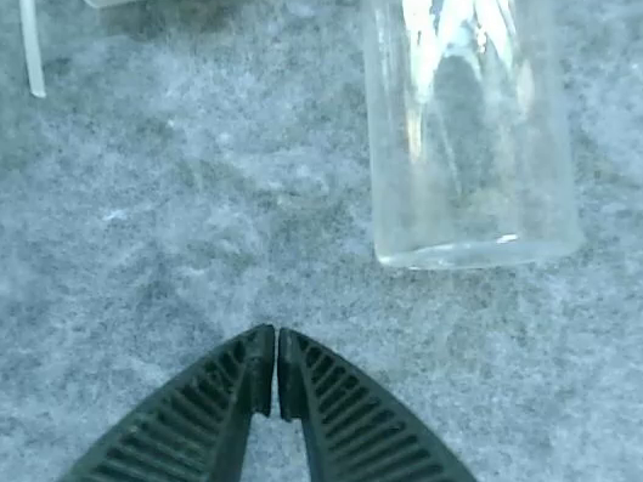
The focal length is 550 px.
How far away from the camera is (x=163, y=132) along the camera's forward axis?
0.146m

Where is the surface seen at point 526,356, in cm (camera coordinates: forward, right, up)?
(13.5, 5.0, -2.8)

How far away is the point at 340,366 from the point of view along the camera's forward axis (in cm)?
11.2

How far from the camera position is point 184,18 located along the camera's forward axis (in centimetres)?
15.1

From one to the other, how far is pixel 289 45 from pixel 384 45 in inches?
1.00

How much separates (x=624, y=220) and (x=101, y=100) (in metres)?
0.140

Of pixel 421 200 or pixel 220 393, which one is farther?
pixel 421 200

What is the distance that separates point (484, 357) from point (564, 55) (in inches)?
3.20

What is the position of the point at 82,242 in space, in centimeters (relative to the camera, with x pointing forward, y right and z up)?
(14.4, -6.3, 0.0)

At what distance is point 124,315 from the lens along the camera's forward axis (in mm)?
140

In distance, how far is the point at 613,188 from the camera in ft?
0.456

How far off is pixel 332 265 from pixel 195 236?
0.037m

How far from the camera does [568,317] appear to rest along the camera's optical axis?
13.5 cm

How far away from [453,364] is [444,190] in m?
0.044

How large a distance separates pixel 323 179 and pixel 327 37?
0.129ft

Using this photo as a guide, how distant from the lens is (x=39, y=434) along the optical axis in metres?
0.137

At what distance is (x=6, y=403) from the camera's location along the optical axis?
138mm

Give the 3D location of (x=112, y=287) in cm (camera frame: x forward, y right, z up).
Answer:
(14.1, -5.4, -1.2)

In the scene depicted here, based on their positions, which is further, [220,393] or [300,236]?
[300,236]

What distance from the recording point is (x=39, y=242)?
144 mm
